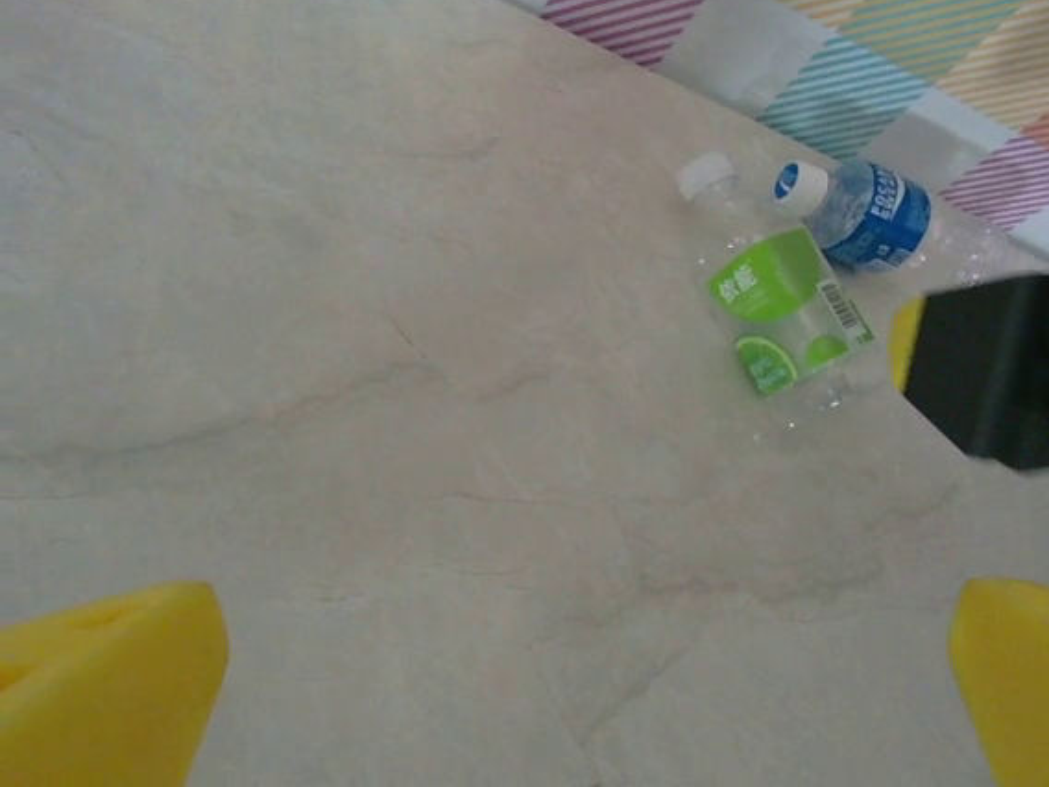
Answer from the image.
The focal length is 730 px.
Can you tell how far the bottle seen at (772, 289) is from the camera?
1. 0.38 m
2. 0.13 m
3. 0.65 m
4. 0.22 m
Answer: 1
What width must the gripper clear to close on the bottle seen at (772, 289)?
1. 0.03 m
2. 0.06 m
3. 0.13 m
4. 0.01 m
Answer: 2
How much length does the bottle seen at (772, 289) have?
1. 0.14 m
2. 0.07 m
3. 0.04 m
4. 0.27 m
Answer: 1
